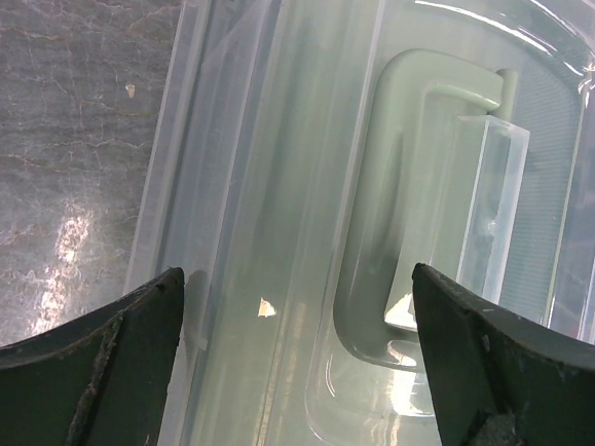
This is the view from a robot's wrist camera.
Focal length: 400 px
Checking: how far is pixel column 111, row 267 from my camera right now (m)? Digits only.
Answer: 0.291
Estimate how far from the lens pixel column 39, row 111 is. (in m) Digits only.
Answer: 0.270
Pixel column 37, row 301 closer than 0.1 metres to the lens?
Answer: no
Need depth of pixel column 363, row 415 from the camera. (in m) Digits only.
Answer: 0.153
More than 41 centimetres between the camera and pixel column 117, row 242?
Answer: no
